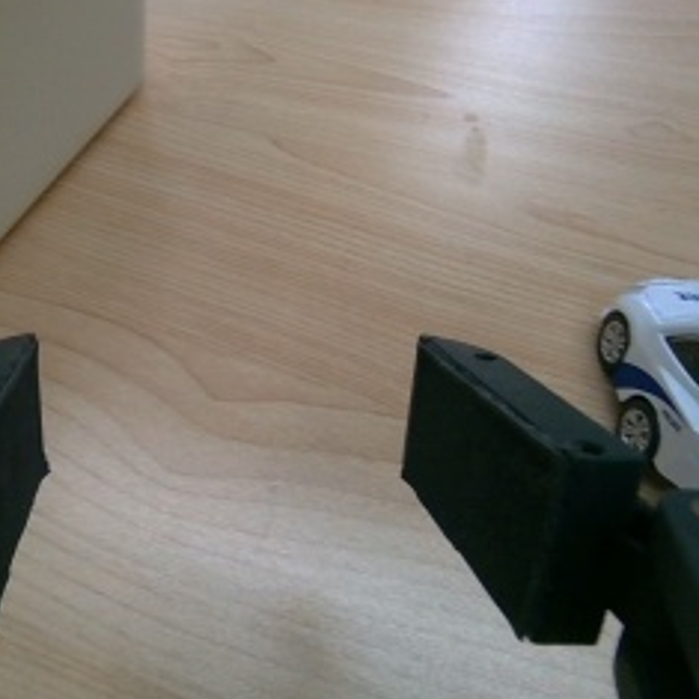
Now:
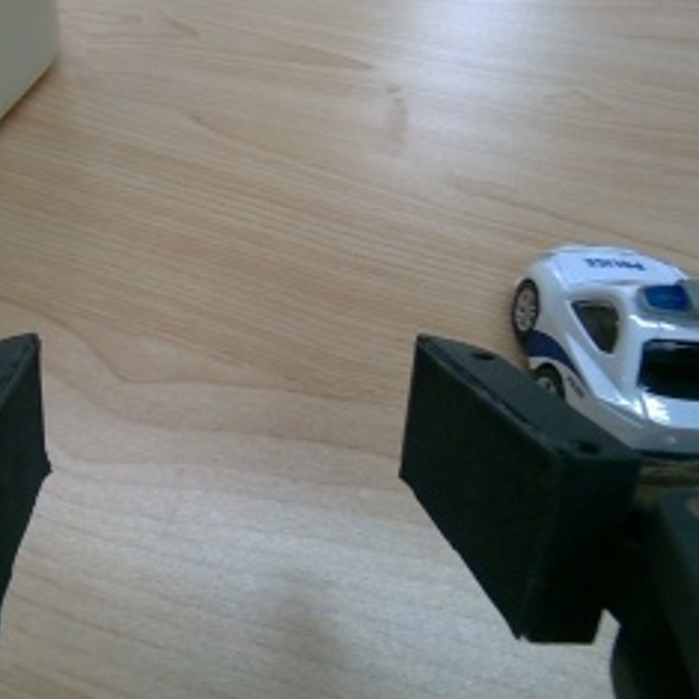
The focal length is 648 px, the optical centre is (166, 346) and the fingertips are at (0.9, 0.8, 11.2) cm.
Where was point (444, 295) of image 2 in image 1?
[528, 324]
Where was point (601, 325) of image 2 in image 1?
[698, 360]
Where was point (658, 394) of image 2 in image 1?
out of view
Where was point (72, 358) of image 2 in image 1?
[164, 375]
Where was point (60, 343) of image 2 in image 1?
[152, 360]
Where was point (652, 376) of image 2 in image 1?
out of view
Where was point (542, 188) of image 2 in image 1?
[626, 220]
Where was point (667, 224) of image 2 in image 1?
out of view
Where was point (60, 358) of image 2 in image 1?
[152, 374]
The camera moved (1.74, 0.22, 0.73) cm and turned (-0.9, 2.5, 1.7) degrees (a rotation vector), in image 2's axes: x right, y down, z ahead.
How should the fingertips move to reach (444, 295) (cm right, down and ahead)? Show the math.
Same point in image 1: (528, 324)
Lens distortion: small
With the camera's turn undone = (528, 324) rotated by (0.9, -2.5, -1.7) degrees = (491, 304)
Parallax in x = 491 - 444 = 47 px
Pixels from centre = 491 - 166 = 325 px
Depth = (focal length * move right - pixels from centre * move ahead) / parallax = (648 * 1.74 - 325 * 0.73) / 47 = (1127.52 - 237.25) / 47 = 890.27 / 47 = 18.9 cm
Right of the camera = (x - centre x) * depth / focal length = (444 - 166) * 18.9 / 648 = 8.1 cm
Down from the camera = (y - centre y) * depth / focal length = (295 - 346) * 18.9 / 648 = -1.5 cm
Offset = (right, down, depth) - fingertips = (8.1, -1.5, 18.9) - (0.9, 0.8, 11.2) = (7.2, -2.3, 7.7) cm
Is that point where the fingertips would close? no
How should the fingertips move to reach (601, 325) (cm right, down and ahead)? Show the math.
Same point in image 1: (698, 360)
Lens distortion: small
With the camera's turn undone = (698, 360) rotated by (0.9, -2.5, -1.7) degrees = (652, 335)
Parallax in x = 652 - 601 = 51 px
Pixels from centre = 652 - 166 = 486 px
Depth = (focal length * move right - pixels from centre * move ahead) / parallax = (648 * 1.74 - 486 * 0.73) / 51 = (1127.52 - 354.78) / 51 = 772.74 / 51 = 15.2 cm
Right of the camera = (x - centre x) * depth / focal length = (601 - 166) * 15.2 / 648 = 10.2 cm
Down from the camera = (y - centre y) * depth / focal length = (325 - 346) * 15.2 / 648 = -0.5 cm
Offset = (right, down, depth) - fingertips = (10.2, -0.5, 15.2) - (0.9, 0.8, 11.2) = (9.3, -1.3, 4.0) cm
Is that point where the fingertips would close? no
